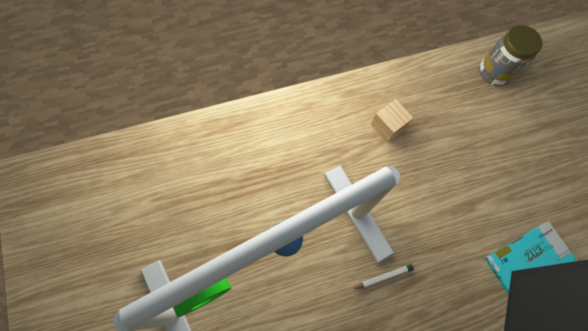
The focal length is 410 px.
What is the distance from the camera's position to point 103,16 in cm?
153.3

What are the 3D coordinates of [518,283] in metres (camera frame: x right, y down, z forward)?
(0.287, 0.151, 0.527)

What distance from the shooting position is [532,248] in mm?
635

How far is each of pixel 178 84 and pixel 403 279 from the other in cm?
110.9

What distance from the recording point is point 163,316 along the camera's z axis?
0.500 m

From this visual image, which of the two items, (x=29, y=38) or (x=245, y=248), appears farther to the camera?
(x=29, y=38)

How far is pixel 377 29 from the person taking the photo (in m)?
1.562

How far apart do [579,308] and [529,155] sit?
34.9cm

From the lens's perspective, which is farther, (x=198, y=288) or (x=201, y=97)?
(x=201, y=97)

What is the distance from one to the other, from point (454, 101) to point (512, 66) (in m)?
0.104

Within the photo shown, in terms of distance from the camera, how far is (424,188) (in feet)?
2.196

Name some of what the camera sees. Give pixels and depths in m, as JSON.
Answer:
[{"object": "pencil", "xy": [385, 276], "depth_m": 0.613}, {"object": "jar", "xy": [510, 55], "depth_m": 0.660}, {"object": "cube", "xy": [391, 120], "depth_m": 0.660}]

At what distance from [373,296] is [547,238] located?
290mm

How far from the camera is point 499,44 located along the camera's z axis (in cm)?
67.1

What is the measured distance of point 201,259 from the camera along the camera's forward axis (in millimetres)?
620

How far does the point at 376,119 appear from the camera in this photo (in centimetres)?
67.6

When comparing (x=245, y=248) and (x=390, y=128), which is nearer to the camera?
(x=245, y=248)

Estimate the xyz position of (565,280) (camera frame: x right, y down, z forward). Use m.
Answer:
(0.290, 0.123, 0.439)
